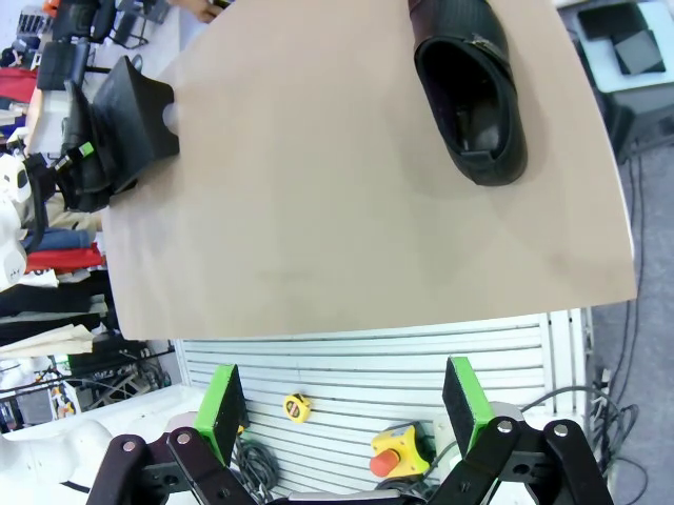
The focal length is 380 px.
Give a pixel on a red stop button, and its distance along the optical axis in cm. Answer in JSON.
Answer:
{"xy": [392, 456], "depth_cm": 54.5}

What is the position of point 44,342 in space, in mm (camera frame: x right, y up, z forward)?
(-1399, -389, 1429)

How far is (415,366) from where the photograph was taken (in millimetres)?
598

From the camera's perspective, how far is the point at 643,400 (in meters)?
0.904

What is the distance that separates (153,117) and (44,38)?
3.448m

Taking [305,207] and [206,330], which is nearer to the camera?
[305,207]

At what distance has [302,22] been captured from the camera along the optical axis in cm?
48.2

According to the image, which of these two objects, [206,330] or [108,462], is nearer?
[108,462]

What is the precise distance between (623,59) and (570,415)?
0.726 meters

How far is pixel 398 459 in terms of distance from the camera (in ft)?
1.791

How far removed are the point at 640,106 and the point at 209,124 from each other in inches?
35.90

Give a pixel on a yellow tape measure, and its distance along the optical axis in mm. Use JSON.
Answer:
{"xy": [296, 406], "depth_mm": 753}

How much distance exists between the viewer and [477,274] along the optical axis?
0.387 meters

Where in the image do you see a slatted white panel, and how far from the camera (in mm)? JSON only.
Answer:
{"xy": [369, 359], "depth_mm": 653}

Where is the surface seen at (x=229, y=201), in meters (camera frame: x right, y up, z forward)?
(-0.180, 0.100, 0.618)

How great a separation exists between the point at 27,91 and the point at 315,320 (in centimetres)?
448.8

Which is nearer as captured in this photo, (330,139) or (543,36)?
(543,36)

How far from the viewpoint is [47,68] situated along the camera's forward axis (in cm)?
216.1

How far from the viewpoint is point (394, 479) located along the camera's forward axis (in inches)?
24.77

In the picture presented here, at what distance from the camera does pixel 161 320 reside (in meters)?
0.823
